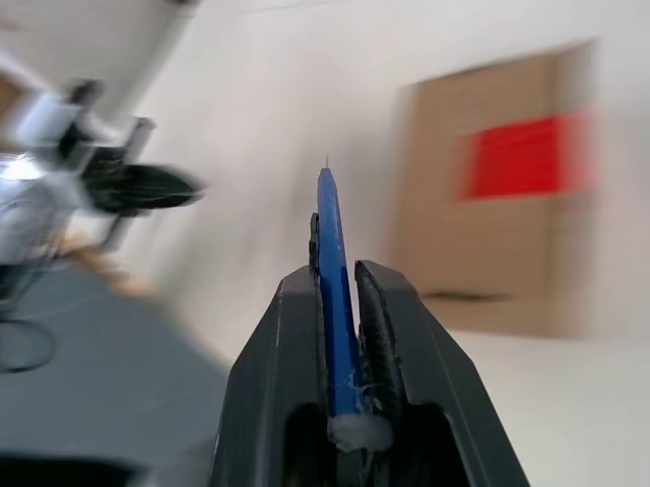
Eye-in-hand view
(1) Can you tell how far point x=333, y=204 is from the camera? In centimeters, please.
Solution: 11.0 cm
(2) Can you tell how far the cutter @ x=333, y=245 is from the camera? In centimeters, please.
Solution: 9.5 cm
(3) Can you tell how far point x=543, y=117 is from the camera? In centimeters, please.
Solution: 20.1 cm
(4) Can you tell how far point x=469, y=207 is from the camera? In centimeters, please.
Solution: 20.0 cm
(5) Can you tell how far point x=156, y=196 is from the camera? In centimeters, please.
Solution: 32.2 cm
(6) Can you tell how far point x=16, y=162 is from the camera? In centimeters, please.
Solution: 29.7 cm
